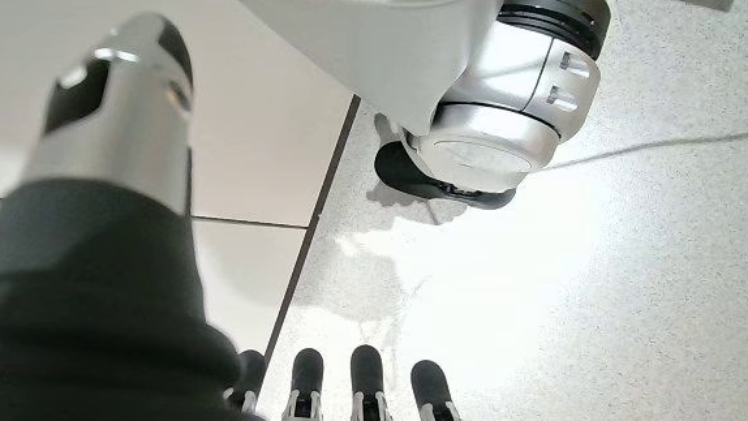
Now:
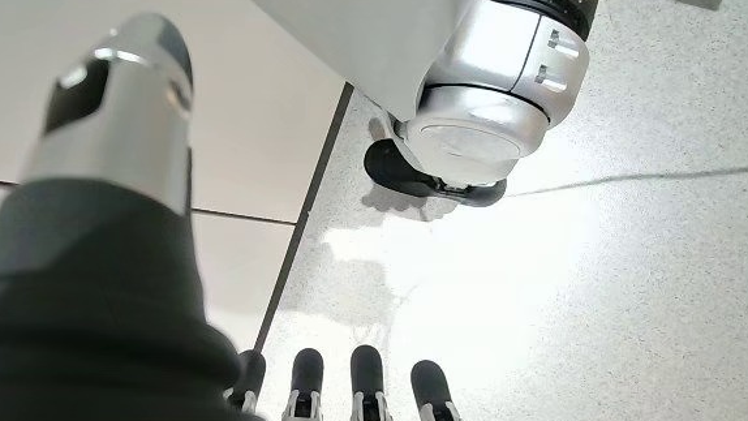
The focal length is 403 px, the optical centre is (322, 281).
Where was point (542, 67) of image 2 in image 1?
[554, 87]
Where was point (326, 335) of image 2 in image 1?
[336, 336]
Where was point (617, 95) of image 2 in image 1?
[627, 98]
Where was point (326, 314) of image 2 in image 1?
[336, 316]
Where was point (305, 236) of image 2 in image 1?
[315, 239]
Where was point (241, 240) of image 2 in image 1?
[255, 245]
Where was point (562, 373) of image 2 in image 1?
[572, 374]
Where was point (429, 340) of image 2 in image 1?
[436, 340]
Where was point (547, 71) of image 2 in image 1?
[559, 91]
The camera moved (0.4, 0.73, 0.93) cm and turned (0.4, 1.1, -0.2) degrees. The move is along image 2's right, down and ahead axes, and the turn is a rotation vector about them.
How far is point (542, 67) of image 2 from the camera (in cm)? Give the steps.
Same point in image 1: (554, 87)
Lens distortion: too large to triangulate
Depth by eye ≈ 22.0 cm
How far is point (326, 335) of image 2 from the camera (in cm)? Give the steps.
Same point in image 1: (336, 336)
Lens distortion: small
Corrected for the turn = (336, 336) rotated by (-0.4, -1.1, 0.2) degrees = (328, 339)
Disparity in y = 339 − 335 = 4 px, too small to triangulate
Depth by eye ≈ 64.2 cm
